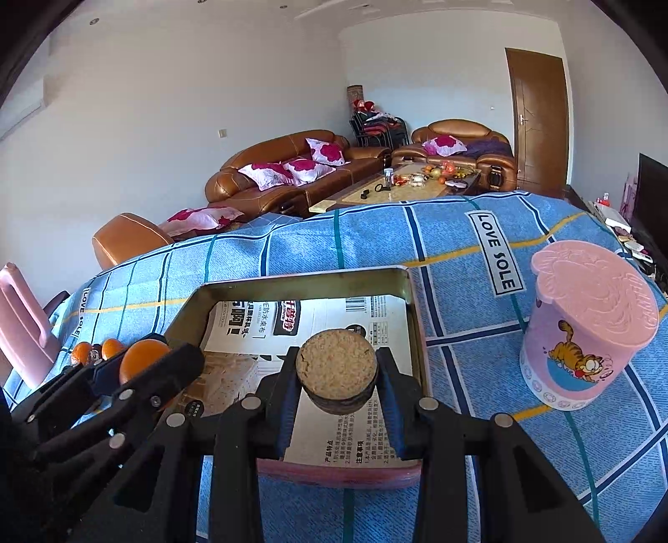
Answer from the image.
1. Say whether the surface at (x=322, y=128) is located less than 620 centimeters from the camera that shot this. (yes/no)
Yes
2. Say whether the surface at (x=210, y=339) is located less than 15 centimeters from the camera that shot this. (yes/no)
No
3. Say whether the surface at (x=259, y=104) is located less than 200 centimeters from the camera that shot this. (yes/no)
No
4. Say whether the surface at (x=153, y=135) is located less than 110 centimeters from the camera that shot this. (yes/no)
No
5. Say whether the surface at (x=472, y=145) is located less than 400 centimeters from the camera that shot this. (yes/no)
Yes
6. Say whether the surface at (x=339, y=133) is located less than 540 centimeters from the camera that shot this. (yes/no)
Yes
